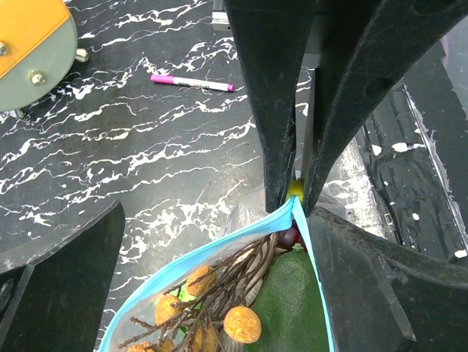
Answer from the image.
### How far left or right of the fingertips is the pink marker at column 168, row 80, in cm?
Best guess: 8.3 centimeters to the left.

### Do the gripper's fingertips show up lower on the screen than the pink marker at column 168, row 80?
Yes.

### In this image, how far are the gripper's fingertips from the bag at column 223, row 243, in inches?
That's about 0.9 inches.

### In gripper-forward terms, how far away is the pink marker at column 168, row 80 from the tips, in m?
That'd be 0.374 meters.

